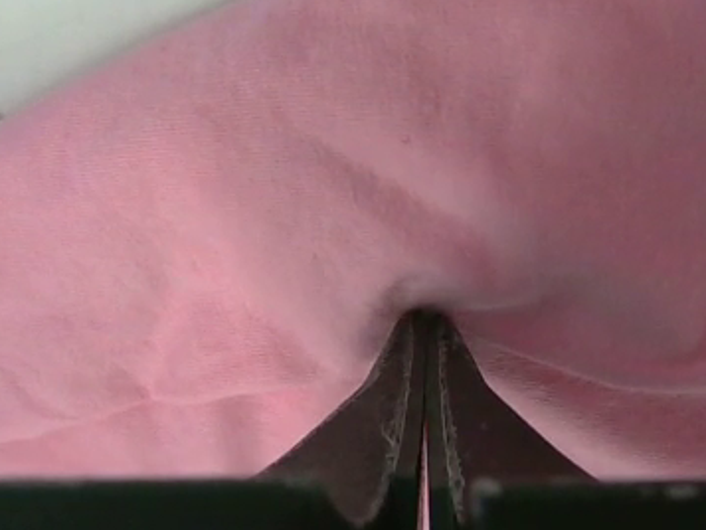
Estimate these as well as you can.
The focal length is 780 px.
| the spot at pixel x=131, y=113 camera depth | 6.0 in. |
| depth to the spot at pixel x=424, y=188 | 5.3 in. |
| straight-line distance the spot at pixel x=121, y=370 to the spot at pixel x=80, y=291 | 0.8 in. |
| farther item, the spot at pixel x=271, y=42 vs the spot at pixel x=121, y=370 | The spot at pixel x=121, y=370. |
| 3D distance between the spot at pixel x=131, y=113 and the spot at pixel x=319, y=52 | 1.6 in. |
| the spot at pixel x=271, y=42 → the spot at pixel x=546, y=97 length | 2.0 in. |
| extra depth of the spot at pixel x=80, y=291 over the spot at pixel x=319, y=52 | 1.4 in. |
